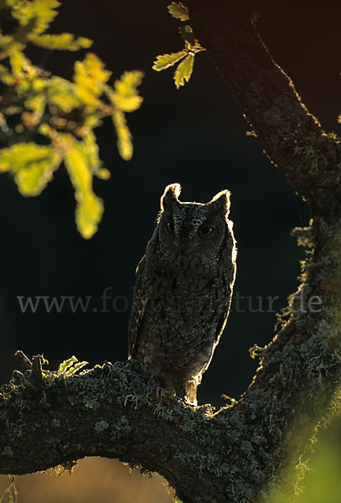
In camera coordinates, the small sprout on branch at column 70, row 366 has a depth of 64.9 centimetres.
